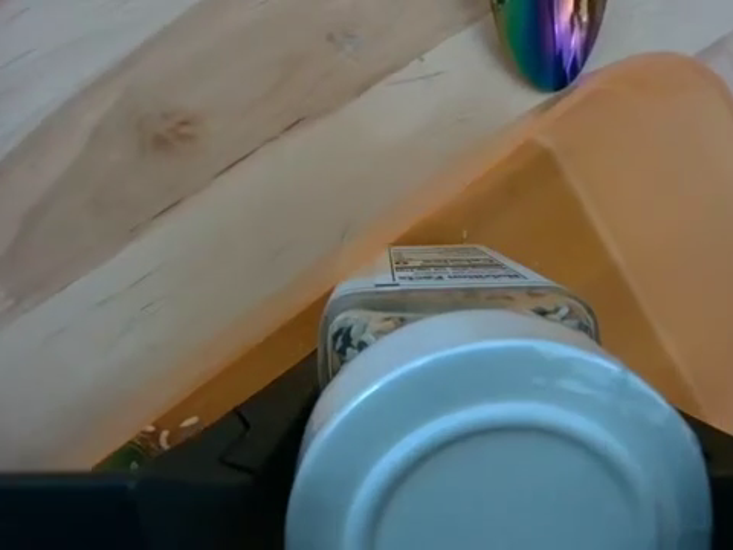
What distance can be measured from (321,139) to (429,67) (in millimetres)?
38

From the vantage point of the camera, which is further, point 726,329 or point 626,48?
point 726,329

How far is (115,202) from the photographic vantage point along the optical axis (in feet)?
0.481

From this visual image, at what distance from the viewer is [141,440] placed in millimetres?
165

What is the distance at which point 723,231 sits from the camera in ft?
0.532

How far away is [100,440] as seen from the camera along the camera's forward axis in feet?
0.539

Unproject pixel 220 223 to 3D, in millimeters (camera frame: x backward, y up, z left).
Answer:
(-150, 15, 44)

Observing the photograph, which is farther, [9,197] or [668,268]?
[668,268]

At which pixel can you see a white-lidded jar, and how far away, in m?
(492, 443), 0.050 m

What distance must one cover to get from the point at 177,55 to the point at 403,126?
66 mm

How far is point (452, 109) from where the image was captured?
147 mm

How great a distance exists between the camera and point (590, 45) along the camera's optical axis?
0.142m

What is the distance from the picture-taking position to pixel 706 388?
0.174 metres

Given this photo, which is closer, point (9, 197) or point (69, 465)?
point (9, 197)

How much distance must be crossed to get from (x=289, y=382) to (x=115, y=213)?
0.306ft

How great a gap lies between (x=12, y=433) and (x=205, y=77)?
12.8 centimetres

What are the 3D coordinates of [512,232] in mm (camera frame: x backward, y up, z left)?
(-158, 14, -47)

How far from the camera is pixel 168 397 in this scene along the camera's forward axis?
16.2 centimetres
